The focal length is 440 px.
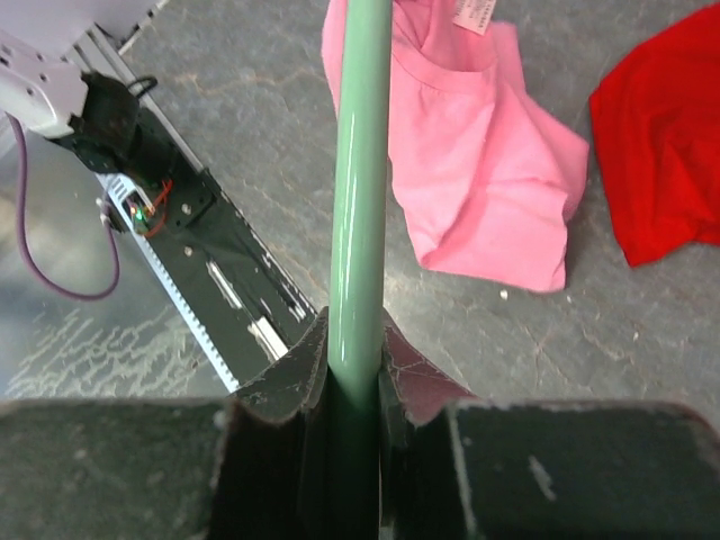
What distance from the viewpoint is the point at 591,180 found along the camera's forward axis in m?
0.40

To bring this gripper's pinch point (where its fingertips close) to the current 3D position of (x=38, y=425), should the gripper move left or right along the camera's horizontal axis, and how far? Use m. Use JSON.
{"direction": "left", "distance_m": 0.023}

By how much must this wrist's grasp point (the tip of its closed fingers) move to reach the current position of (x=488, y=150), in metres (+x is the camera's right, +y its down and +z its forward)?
(0.111, -0.120, 0.223)

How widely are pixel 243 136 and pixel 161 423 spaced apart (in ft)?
1.81

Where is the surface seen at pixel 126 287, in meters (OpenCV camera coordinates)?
(-0.290, 0.020, 0.543)

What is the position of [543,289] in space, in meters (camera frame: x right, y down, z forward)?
(0.162, 0.016, 0.385)

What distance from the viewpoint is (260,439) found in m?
0.04

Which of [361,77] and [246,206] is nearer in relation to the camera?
[361,77]

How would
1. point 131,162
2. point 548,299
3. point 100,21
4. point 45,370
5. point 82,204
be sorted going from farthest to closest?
point 100,21, point 82,204, point 45,370, point 131,162, point 548,299

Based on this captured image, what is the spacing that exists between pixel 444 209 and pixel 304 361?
1.034 feet

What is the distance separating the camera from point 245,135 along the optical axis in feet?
1.77

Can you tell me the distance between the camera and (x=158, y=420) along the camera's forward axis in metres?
0.03

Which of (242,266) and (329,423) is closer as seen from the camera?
(329,423)

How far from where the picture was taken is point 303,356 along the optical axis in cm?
10.1

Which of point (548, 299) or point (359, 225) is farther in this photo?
point (548, 299)

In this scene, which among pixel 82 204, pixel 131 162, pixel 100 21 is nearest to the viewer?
pixel 131 162

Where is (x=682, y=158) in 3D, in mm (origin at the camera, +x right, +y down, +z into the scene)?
(276, -97, 371)

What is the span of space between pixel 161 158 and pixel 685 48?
1.807 feet

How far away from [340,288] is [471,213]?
1.075 feet

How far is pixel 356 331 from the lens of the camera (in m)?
0.09

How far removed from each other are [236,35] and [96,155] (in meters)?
0.26

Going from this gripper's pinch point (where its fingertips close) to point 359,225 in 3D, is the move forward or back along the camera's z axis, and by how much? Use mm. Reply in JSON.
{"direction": "back", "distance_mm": 57}

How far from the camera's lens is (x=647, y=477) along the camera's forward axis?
0.03m

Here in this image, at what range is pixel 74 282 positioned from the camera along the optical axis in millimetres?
574

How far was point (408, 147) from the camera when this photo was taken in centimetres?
37.5

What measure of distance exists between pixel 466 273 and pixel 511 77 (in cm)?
18.9

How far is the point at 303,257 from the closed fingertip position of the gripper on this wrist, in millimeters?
337
